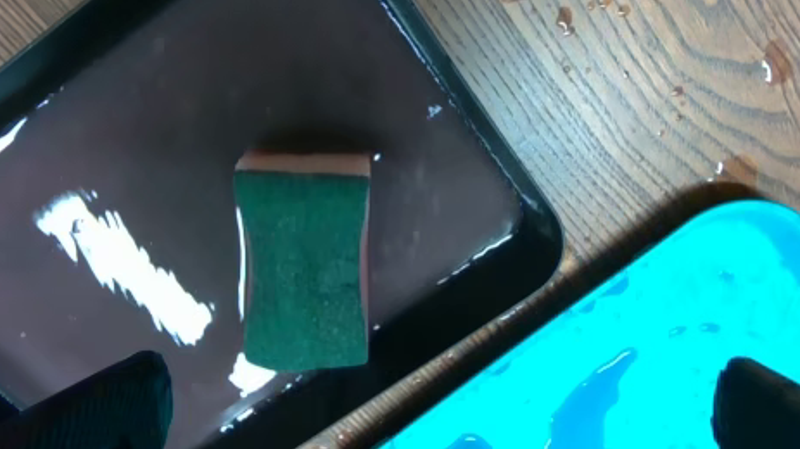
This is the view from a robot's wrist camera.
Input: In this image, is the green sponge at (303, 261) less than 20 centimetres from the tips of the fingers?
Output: yes
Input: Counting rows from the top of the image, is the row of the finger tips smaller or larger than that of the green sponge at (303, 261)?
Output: larger
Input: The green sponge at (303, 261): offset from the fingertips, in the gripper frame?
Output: 5.6 centimetres left; 5.7 centimetres down; 12.2 centimetres forward
